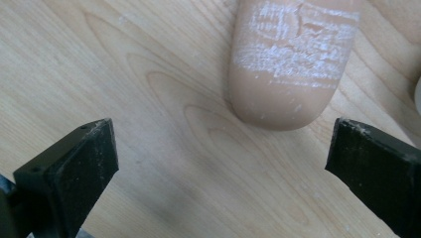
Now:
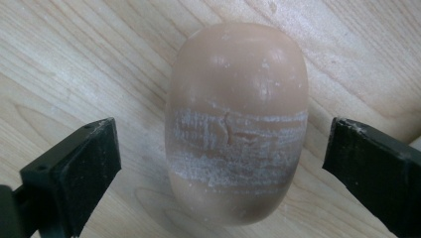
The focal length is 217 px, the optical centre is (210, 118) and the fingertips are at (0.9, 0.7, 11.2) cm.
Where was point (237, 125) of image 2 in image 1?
[308, 15]
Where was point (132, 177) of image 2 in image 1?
[184, 92]
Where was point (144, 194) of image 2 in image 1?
[193, 112]
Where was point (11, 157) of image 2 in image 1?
[69, 68]
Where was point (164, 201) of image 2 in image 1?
[210, 120]
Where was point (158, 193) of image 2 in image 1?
[206, 111]
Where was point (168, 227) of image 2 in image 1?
[209, 148]
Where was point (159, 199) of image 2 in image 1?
[206, 118]
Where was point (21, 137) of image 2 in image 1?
[83, 47]
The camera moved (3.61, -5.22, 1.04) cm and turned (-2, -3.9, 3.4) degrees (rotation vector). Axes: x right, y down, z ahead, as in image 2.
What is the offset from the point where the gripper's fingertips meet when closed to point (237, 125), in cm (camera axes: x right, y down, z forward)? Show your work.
In image 1: (308, 15)
Lens distortion: small
With the camera's turn undone = (308, 15) rotated by (2, 3.9, -3.4) degrees = (321, -5)
Disparity in y = -5 - 125 = -130 px
Pixels from centre = -5 - 118 = -123 px
Depth = (focal length * move down - pixels from centre * move ahead) / disparity = (217 * (-5.22) - (-123) * 1.04) / (-130) = (-1132.74 - (-127.92)) / (-130) = -1004.82 / (-130) = 7.7 cm
Right of the camera = (x - centre x) * depth / focal length = (237 - 210) * 7.7 / 217 = 1.0 cm
Down from the camera = (y - centre y) * depth / focal length = (125 - 118) * 7.7 / 217 = 0.2 cm
Offset = (right, down, depth) - fingertips = (1.0, 0.2, 7.7) - (0.9, 0.7, 11.2) = (0.1, -0.5, -3.5) cm
If I closed now, would that point be between the fingertips? maybe
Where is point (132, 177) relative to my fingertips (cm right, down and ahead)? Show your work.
In image 1: (184, 92)
Lens distortion: small
With the camera's turn undone = (184, 92) rotated by (2, 3.9, -3.4) degrees = (197, 86)
Disparity in y = 86 - 177 = -91 px
Pixels from centre = 86 - 118 = -32 px
Depth = (focal length * move down - pixels from centre * move ahead) / disparity = (217 * (-5.22) - (-32) * 1.04) / (-91) = (-1132.74 - (-33.28)) / (-91) = -1099.46 / (-91) = 12.1 cm
Right of the camera = (x - centre x) * depth / focal length = (132 - 210) * 12.1 / 217 = -4.3 cm
Down from the camera = (y - centre y) * depth / focal length = (177 - 118) * 12.1 / 217 = 3.3 cm
Offset = (right, down, depth) - fingertips = (-4.3, 3.3, 12.1) - (0.9, 0.7, 11.2) = (-5.2, 2.6, 0.9) cm
If I closed now, would that point be between the fingertips? no
